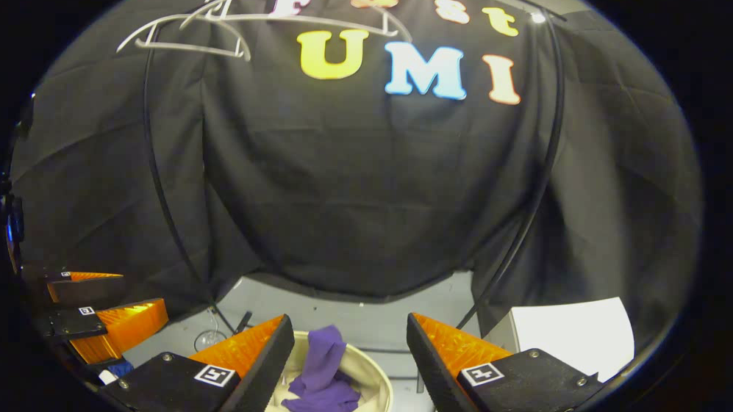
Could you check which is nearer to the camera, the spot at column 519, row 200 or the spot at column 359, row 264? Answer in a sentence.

The closer one is the spot at column 519, row 200.

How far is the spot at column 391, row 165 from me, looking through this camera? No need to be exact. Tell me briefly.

Approximately 0.98 m.

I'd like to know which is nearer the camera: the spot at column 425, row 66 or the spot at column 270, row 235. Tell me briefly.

Looks like the spot at column 425, row 66.

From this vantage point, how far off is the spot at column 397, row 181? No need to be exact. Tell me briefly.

1.01 m.

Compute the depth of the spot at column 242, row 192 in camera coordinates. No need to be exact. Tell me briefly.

Maybe 1.03 m.

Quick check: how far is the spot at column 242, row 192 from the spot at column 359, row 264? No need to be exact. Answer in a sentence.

My estimate is 0.72 m.

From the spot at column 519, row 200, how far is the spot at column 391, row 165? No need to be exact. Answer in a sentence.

The distance is about 0.65 m.

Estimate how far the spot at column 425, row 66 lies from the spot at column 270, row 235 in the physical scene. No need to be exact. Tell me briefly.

Roughly 1.17 m.

